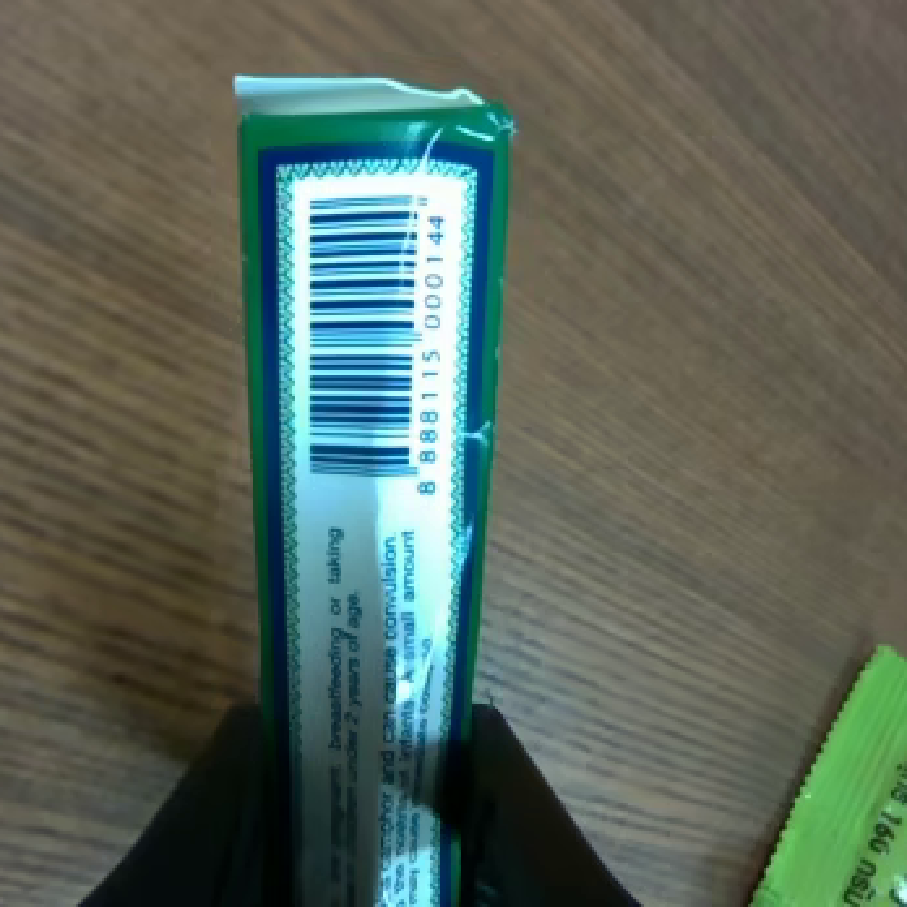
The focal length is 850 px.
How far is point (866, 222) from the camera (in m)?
0.216
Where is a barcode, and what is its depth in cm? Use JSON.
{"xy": [363, 228], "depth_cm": 6.6}
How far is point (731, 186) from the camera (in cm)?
18.7
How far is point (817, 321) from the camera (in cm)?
20.3
